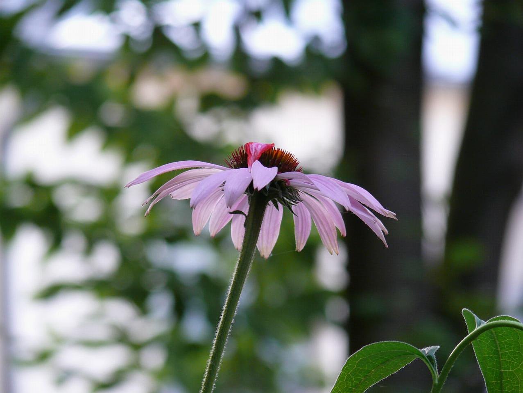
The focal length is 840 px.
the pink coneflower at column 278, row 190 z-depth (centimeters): 28.4
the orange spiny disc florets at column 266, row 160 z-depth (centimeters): 32.6
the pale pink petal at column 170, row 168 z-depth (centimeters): 26.0
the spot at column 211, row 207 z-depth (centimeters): 29.9
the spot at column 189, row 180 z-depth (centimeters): 28.3
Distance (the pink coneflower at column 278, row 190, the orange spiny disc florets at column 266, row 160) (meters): 0.044
